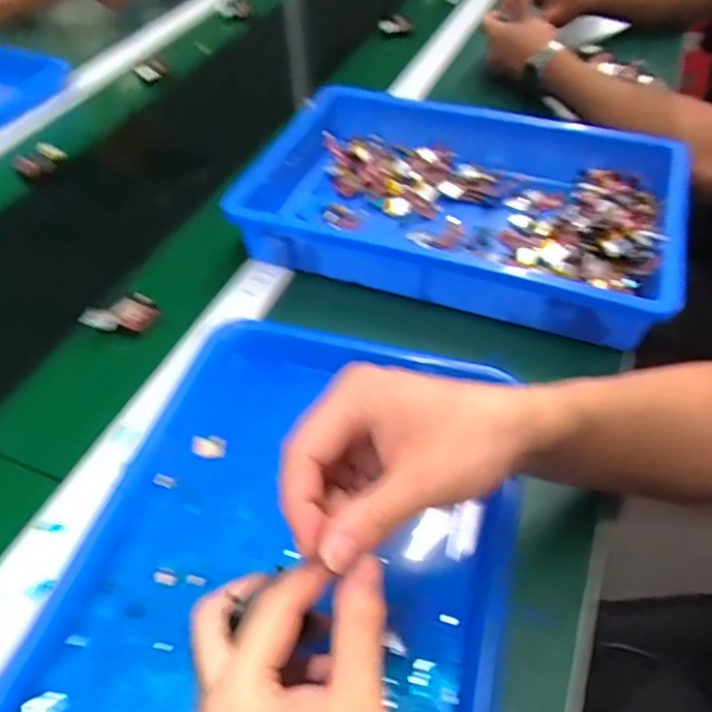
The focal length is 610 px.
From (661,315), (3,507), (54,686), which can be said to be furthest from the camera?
(3,507)

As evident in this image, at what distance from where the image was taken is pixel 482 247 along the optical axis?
545mm

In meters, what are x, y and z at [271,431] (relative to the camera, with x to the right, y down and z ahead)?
(-0.063, 0.056, 0.447)

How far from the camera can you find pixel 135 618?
0.35 metres

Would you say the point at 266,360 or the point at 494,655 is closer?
the point at 494,655

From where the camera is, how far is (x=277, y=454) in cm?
43.6

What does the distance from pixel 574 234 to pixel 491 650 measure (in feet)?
1.16

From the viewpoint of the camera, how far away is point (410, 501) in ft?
0.84

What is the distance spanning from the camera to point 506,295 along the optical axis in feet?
1.56

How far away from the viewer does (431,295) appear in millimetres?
513

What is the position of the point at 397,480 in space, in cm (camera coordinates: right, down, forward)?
(1.7, 5.2, 25.7)

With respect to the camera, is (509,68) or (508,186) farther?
(509,68)

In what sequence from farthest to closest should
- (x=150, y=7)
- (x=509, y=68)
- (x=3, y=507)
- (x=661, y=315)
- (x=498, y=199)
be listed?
(x=150, y=7) → (x=3, y=507) → (x=509, y=68) → (x=498, y=199) → (x=661, y=315)

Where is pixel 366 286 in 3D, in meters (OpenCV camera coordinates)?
(0.009, -0.061, 0.538)

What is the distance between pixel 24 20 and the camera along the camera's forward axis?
95.4 cm

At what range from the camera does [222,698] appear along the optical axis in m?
0.22

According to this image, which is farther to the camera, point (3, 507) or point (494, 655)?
point (3, 507)

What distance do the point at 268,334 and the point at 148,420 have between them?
0.11 meters

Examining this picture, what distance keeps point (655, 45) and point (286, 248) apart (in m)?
0.81

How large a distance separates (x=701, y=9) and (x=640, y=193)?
59.2 centimetres

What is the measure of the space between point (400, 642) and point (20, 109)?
0.98 metres

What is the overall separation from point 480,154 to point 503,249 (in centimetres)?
14.3

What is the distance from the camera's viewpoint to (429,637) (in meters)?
0.34
